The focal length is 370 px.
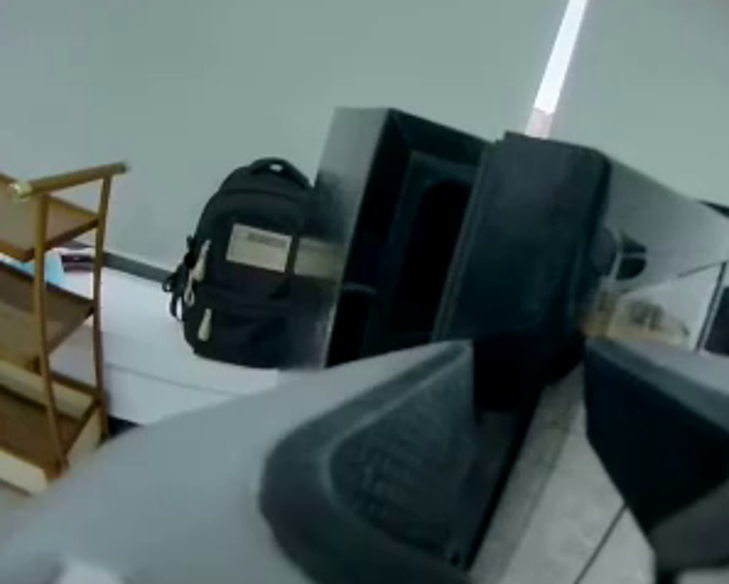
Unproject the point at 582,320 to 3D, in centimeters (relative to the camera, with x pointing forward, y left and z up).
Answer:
(9.7, -6.0, -1.2)

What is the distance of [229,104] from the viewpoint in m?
1.008

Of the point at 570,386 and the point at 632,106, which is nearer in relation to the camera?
the point at 570,386

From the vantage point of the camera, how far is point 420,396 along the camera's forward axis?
9.2 centimetres

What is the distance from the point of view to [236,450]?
7.1 cm

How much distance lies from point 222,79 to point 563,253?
1.149m

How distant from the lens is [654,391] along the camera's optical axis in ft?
0.229

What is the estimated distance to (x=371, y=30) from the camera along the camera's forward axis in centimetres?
92.4

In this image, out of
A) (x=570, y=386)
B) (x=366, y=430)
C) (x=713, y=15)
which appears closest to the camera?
(x=366, y=430)

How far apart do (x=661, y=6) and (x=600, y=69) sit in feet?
1.613

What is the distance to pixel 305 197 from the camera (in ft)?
3.290

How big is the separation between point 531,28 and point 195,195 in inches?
47.35

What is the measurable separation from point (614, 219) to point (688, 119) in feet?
6.021

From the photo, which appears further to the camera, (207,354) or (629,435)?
(207,354)

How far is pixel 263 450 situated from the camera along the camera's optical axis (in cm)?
7.0

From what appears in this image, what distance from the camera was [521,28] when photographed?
92.1 cm

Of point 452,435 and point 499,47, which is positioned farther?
point 499,47

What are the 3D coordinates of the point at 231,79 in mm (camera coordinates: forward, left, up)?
(976, 412, 556)

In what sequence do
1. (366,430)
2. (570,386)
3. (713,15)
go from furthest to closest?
1. (713,15)
2. (570,386)
3. (366,430)

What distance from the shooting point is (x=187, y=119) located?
1.022 metres

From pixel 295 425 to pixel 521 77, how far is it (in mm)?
1274

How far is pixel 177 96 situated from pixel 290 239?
0.531 m

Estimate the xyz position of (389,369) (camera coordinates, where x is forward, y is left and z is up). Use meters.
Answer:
(0.101, -0.006, -0.020)
